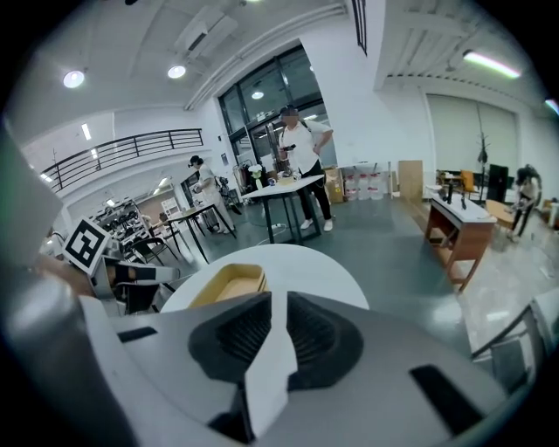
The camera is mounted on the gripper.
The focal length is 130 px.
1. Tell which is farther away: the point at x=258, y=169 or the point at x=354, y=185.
the point at x=354, y=185
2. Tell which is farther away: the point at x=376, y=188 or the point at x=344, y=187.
the point at x=344, y=187
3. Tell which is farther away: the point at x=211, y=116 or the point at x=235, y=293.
the point at x=211, y=116
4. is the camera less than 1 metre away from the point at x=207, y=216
no
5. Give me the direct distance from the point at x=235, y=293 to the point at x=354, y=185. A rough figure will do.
3.0 metres
